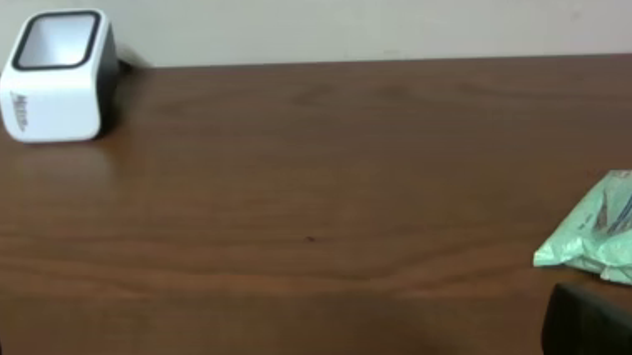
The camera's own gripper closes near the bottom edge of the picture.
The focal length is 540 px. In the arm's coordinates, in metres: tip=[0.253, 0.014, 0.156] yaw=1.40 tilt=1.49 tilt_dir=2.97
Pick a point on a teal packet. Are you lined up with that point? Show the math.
Teal packet: pixel (621, 239)
Where the gripper would land, going straight down: below the image
Offset right in the image ≈ 0.200 m
Offset up in the image ≈ 0.179 m
Image right, in the arm's axes = (cos(yaw), sin(yaw)) = (cos(1.40), sin(1.40)) = (0.170, 0.985)
Image up, in the arm's axes = (-sin(yaw), cos(yaw)) = (-0.985, 0.170)
Move = offset right × image right + offset up × image up = 0.200 × (0.170, 0.985) + 0.179 × (-0.985, 0.170) = (-0.142, 0.227) m
Goal = tip + move = (0.253, 0.014) + (-0.142, 0.227) = (0.111, 0.241) m
Length of the move = √((-0.142)² + 0.227²) = 0.268 m
Lined up (within 0.02 m)? 0.268 ≥ 0.02, so no
